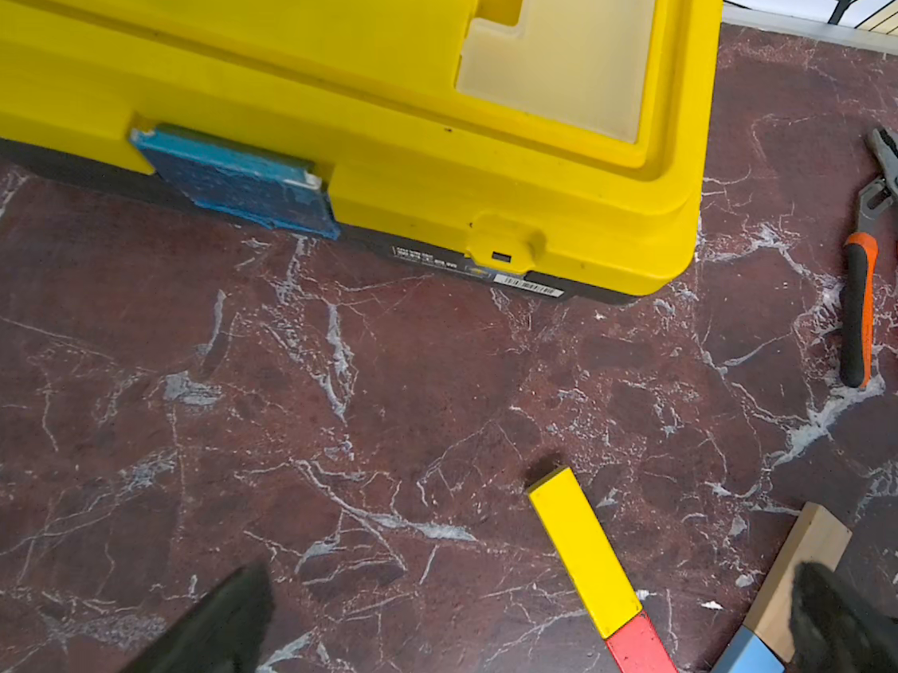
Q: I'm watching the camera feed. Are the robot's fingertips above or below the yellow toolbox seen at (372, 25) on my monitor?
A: below
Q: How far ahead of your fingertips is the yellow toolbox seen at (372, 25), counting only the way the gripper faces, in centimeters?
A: 14.2 cm
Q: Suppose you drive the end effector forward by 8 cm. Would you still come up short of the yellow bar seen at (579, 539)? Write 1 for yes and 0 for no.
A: 1
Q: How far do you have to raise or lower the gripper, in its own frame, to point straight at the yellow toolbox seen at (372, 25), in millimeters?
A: 79 mm up
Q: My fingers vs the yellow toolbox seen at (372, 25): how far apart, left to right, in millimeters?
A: 54 mm left
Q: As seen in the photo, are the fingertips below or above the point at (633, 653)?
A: above
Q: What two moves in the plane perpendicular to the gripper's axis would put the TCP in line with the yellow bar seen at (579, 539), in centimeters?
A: 3.1 cm right, 18.8 cm down
